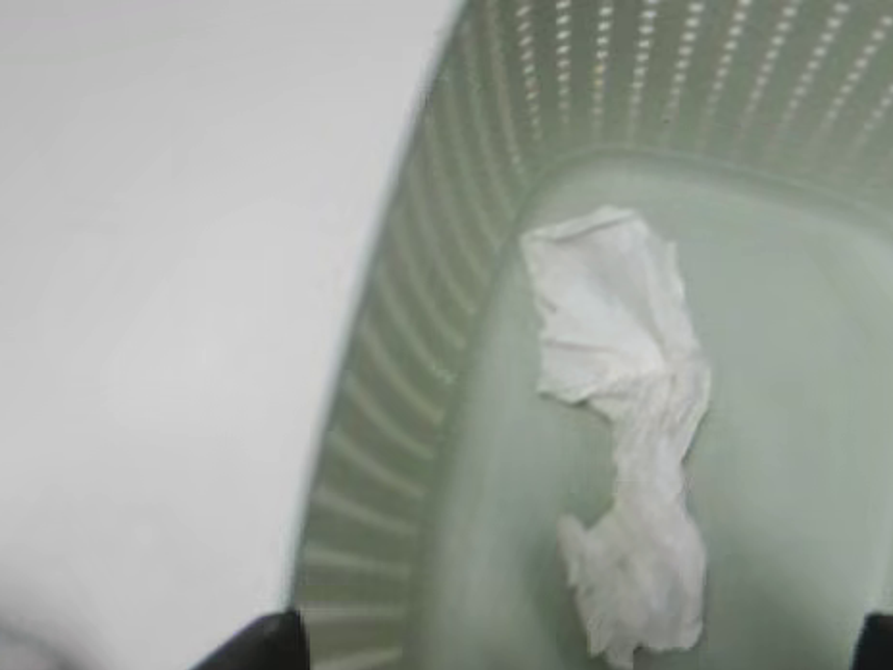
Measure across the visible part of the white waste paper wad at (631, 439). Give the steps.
Actual size ≈ 12.2 cm
Endpoints: (602, 208), (659, 651)
Size in the image = √((659 − 602)² + (651 − 208)²) = 447 px
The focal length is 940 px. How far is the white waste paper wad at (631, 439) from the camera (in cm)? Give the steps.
Depth = focal length × actual size ÷ size in the image = 940 × 12.2 ÷ 447 = 25.7 cm
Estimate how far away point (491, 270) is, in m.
0.26
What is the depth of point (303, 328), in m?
0.27
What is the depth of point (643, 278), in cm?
26.4
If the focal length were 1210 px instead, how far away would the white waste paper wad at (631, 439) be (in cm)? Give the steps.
Depth = focal length × actual size ÷ size in the image = 1210 × 12.2 ÷ 447 = 33.0 cm
